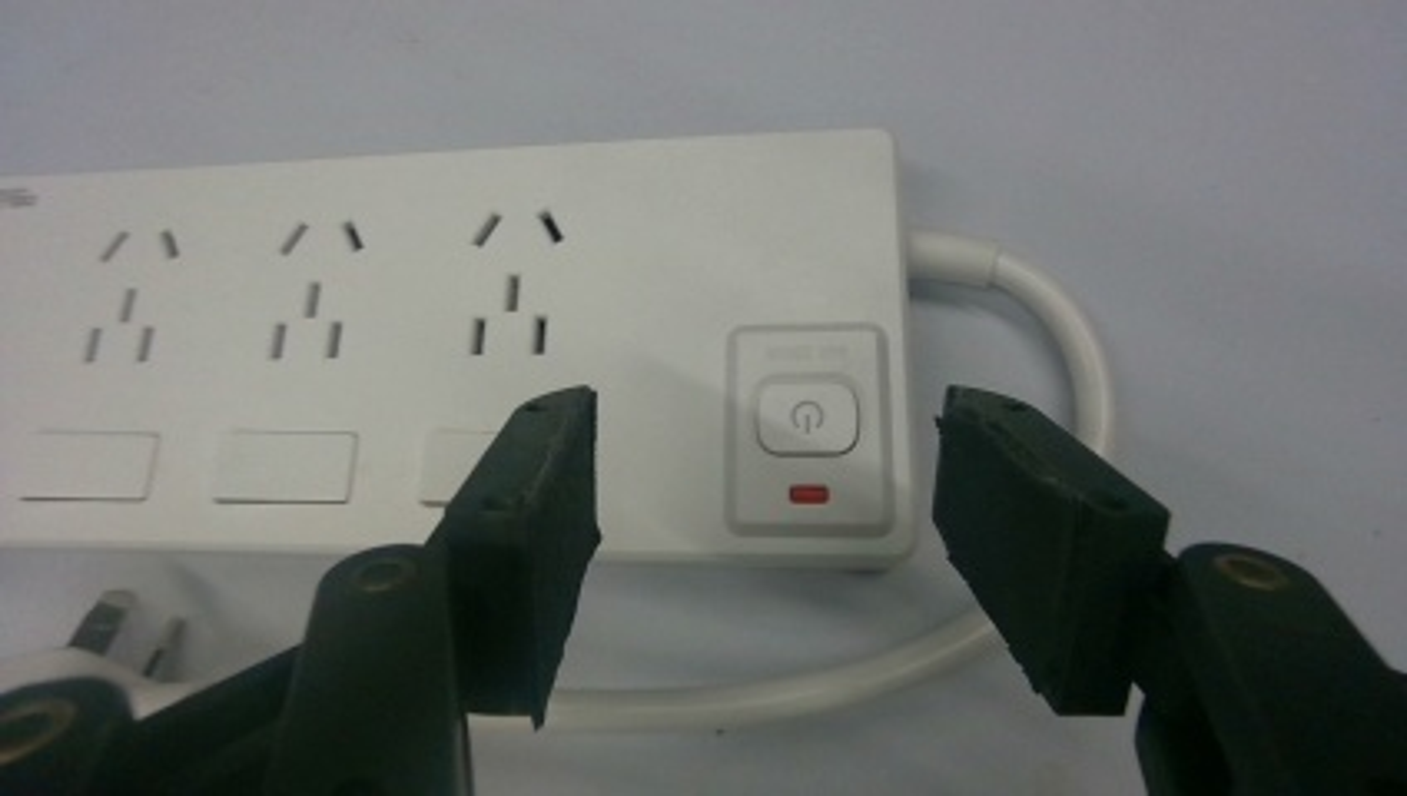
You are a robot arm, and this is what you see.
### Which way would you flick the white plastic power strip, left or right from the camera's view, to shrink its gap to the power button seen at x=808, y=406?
right

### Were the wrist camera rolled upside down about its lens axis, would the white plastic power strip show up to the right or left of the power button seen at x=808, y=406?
right

